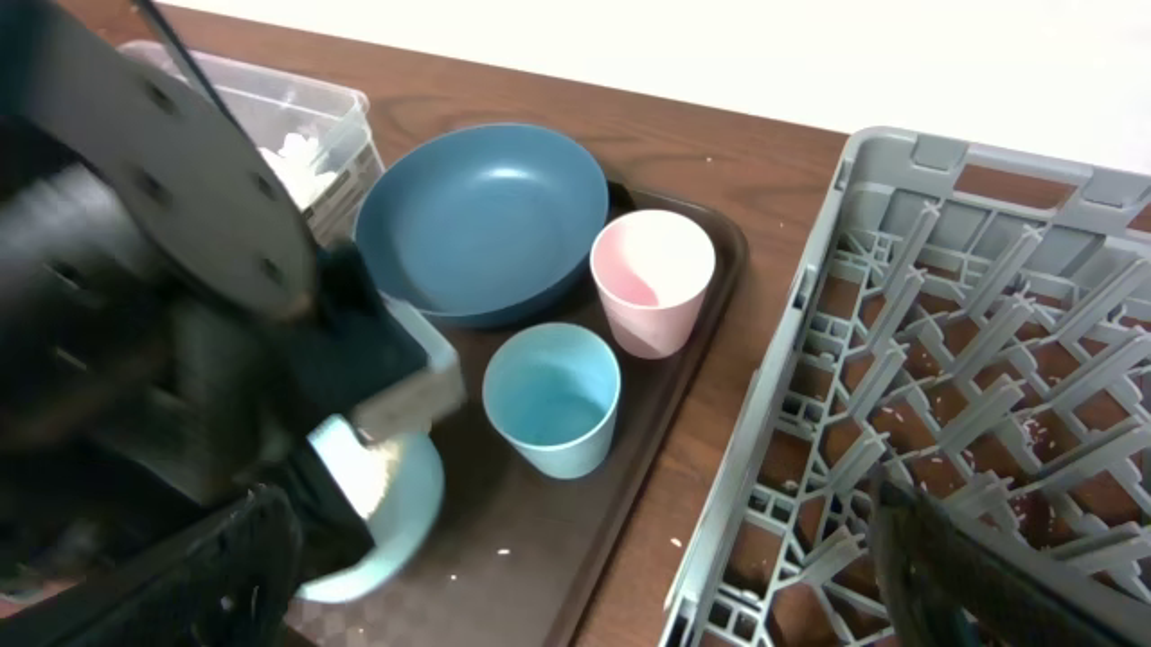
Input: For a two-finger grasp, how wide is the cup located at (x=653, y=252)? A rough figure will do. Tell me briefly.
Output: The cup located at (x=653, y=252) is roughly 7 cm across.
Input: Can you estimate how far the brown tray located at (x=517, y=593) is from the cup located at (x=653, y=252)? A rough figure will do. Answer in a sentence.
Output: Taking depth into account, the cup located at (x=653, y=252) and the brown tray located at (x=517, y=593) are 23 cm apart.
